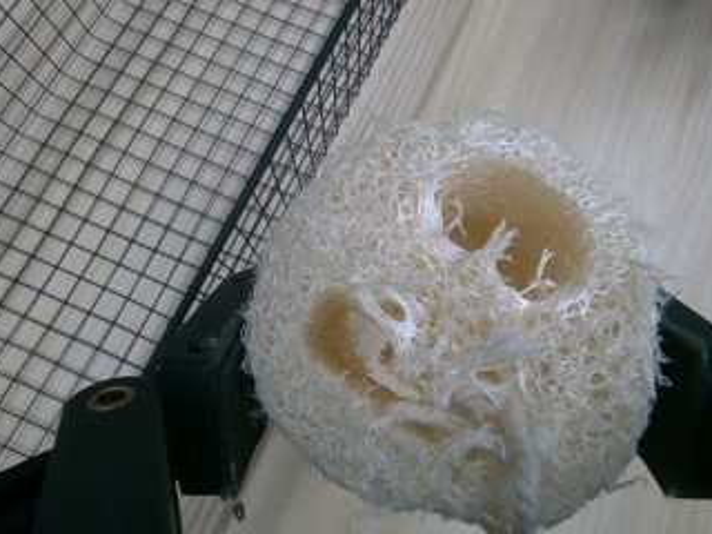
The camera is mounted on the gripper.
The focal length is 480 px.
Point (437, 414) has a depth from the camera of 61 mm.
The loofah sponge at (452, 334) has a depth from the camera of 63 mm.
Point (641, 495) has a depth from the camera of 215 mm.
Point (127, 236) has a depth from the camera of 244 mm.
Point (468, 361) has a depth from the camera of 62 mm.
